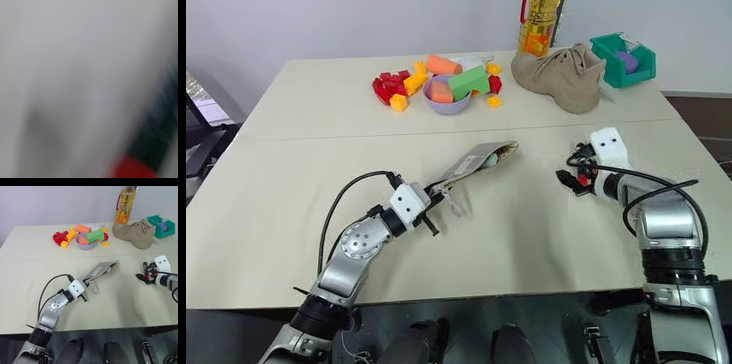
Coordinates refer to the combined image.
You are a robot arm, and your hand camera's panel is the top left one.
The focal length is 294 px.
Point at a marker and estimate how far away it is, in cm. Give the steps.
Location: (160, 135)
Edges: (141, 121), (174, 138)
Span in pixels = √((174 − 141)² + (138 − 121)²) = 37 px
Real span ≈ 1.5 cm
Distance from the camera = focal length × real span ÷ span in pixels = 294 × 1.5 ÷ 37 = 11.9 cm
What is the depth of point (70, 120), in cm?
13.0
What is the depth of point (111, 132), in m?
0.129
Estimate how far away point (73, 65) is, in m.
0.142
